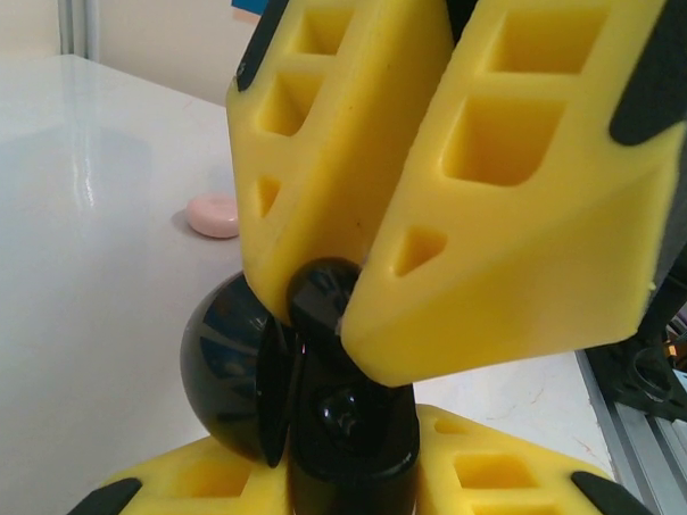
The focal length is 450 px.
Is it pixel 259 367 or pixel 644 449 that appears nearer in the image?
pixel 259 367

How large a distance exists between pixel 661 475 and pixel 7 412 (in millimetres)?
356

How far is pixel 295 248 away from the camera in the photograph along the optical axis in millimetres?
64

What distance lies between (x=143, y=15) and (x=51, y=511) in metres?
0.713

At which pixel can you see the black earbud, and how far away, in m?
(322, 300), 0.064 m

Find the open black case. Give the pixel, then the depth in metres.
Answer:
(228, 366), 0.063 metres

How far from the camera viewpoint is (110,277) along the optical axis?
11.20 inches

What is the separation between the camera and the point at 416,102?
0.076 meters

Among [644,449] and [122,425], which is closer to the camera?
[122,425]

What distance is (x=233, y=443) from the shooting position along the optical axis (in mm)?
63

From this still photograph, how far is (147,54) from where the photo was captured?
70.0 centimetres

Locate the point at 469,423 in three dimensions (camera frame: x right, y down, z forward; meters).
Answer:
(0.022, 0.029, 0.076)

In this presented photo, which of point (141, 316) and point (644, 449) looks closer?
point (141, 316)

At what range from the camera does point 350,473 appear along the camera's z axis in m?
0.061

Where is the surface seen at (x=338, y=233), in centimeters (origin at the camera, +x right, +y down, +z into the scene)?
(-0.1, -0.4, 7.1)

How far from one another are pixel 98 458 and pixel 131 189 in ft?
0.837

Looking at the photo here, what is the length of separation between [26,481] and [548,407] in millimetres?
285

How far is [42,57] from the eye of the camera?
631 mm

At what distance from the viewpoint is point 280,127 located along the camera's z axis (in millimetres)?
75
